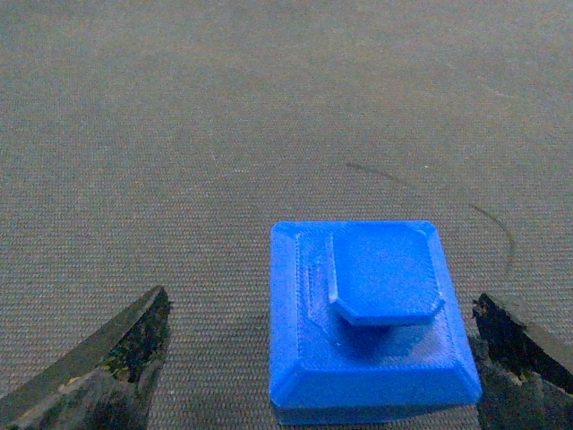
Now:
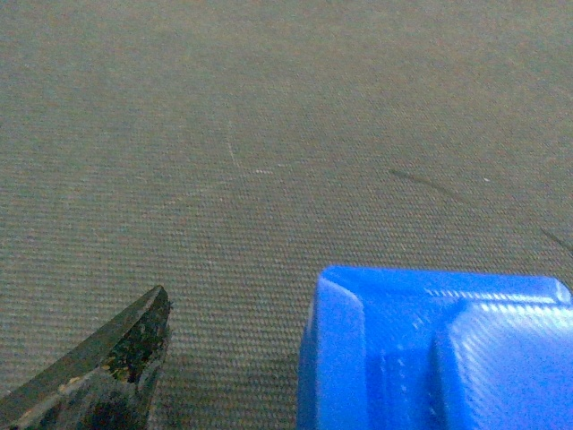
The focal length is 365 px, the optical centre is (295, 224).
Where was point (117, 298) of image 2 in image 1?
[128, 278]
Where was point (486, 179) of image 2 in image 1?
[426, 166]
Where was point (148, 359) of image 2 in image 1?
on the gripper
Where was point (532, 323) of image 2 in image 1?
moved
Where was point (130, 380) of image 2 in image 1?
on the gripper
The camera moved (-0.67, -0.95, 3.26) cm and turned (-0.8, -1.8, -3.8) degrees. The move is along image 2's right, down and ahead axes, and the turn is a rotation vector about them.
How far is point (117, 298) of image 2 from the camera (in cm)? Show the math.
Same point in image 1: (128, 278)
Lens distortion: small
Without the rotation = (128, 278) rotated by (0.8, 1.8, 3.8) degrees = (139, 261)
Disparity in y = 261 - 298 = -37 px
Pixels from centre = 261 - 224 = 37 px
Depth = (focal length · move down - pixels from centre · move ahead) / disparity = (365 · (-0.95) - 37 · 3.26) / (-37) = (-346.75 - 120.62) / (-37) = -467.37 / (-37) = 12.6 cm
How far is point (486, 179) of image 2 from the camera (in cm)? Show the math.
Same point in image 1: (426, 166)
Lens distortion: small
Without the rotation = (426, 166) rotated by (0.8, 1.8, 3.8) degrees = (443, 169)
Disparity in x = 443 - 486 = -43 px
Pixels from centre = 443 - 295 = 148 px
Depth = (focal length · move right - pixels from centre · move ahead) / disparity = (365 · (-0.67) - 148 · 3.26) / (-43) = (-244.55 - 482.48) / (-43) = -727.03 / (-43) = 16.9 cm
